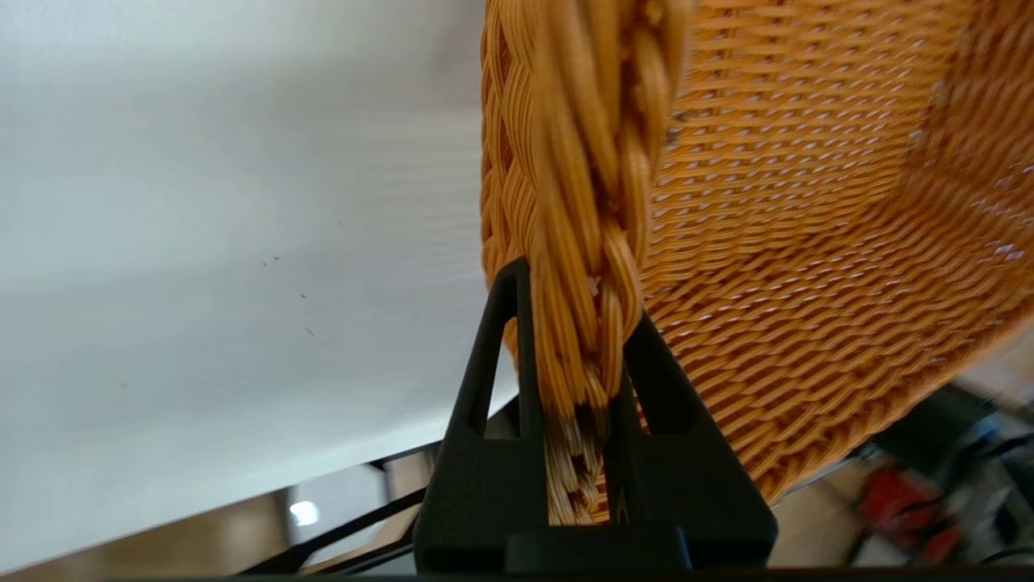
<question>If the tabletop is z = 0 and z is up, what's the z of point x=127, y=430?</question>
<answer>Around 0.0 cm</answer>
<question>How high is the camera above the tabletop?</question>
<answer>Around 20.2 cm</answer>
